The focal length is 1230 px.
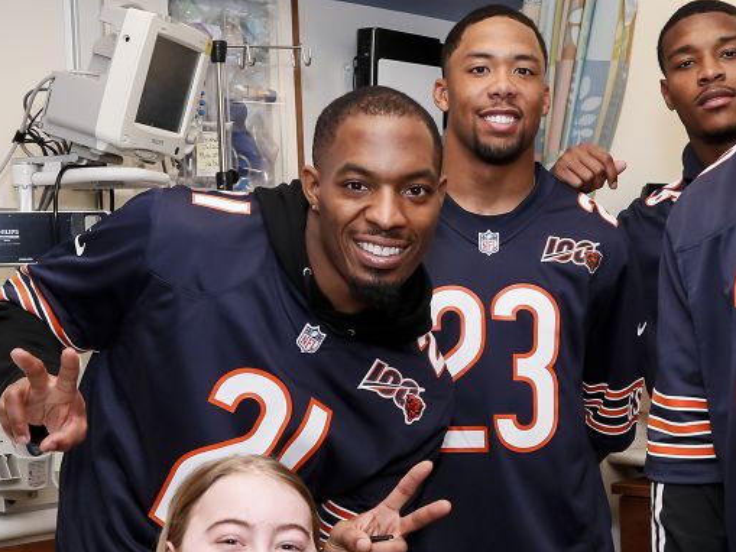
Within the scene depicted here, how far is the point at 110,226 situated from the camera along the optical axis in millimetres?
1764

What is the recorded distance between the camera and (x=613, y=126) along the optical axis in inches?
129

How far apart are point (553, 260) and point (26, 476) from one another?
1.41 m

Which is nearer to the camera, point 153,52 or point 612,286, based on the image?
point 612,286

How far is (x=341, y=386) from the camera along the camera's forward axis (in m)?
1.78

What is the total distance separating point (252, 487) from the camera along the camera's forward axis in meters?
1.43

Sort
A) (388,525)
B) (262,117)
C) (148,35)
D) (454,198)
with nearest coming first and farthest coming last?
(388,525) < (454,198) < (148,35) < (262,117)

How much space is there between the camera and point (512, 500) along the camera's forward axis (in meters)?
1.87

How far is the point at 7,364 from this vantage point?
1653 mm

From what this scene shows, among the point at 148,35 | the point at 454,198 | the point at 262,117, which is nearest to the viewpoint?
the point at 454,198

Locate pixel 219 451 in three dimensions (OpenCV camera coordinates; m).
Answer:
(-0.20, 0.24, 1.69)

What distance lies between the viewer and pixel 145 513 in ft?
5.54

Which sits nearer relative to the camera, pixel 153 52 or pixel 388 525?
pixel 388 525

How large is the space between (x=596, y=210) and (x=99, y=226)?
33.8 inches

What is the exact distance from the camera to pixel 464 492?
1892 mm

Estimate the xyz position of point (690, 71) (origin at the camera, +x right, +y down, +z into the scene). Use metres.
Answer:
(0.61, -0.39, 2.30)

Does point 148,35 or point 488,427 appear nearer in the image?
point 488,427

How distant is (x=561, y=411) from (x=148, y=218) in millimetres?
698

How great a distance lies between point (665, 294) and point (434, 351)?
503 millimetres

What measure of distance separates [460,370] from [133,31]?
42.9 inches

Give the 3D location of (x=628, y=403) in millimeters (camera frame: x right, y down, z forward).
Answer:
(463, 228, 2149)

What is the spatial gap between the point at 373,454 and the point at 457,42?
2.55ft

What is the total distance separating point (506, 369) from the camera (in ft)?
6.32
